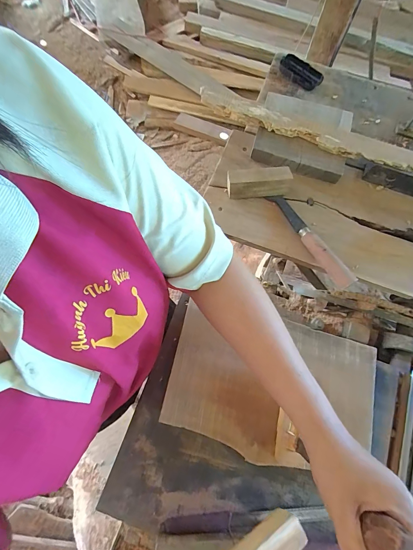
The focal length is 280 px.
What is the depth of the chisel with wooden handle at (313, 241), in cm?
54.6
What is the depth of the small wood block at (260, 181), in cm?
57.4
